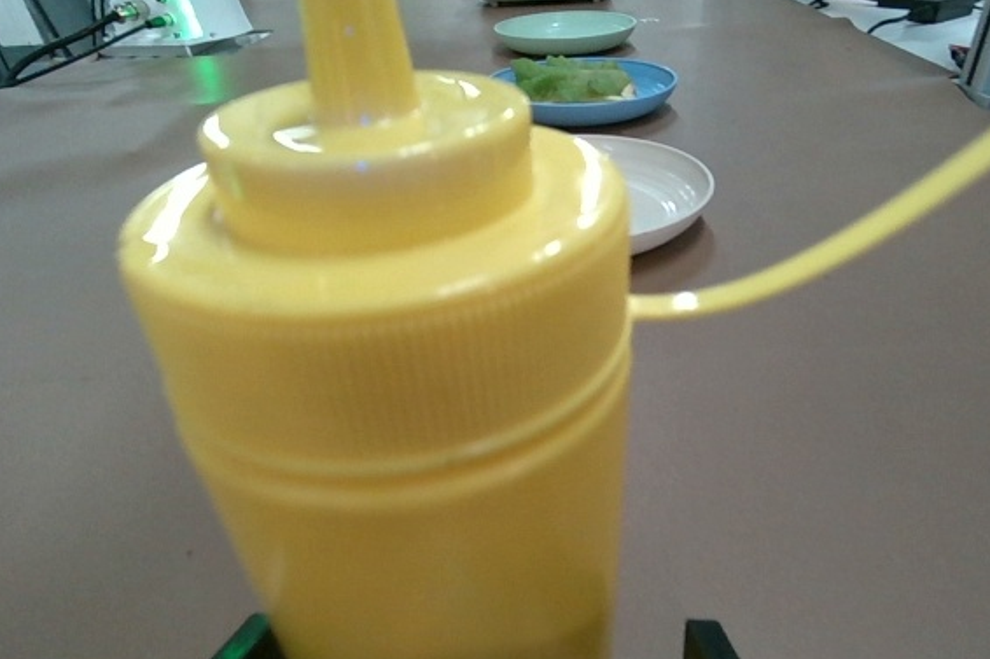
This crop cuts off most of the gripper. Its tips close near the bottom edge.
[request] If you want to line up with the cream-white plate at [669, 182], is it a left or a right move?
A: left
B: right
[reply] B
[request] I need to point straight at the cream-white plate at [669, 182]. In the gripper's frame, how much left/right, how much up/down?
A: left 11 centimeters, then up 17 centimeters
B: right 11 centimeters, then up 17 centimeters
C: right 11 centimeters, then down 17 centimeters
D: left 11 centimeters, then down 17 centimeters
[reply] B
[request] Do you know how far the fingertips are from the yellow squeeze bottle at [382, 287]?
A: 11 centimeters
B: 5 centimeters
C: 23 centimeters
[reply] A
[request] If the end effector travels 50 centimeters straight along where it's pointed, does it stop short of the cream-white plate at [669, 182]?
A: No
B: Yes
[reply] A
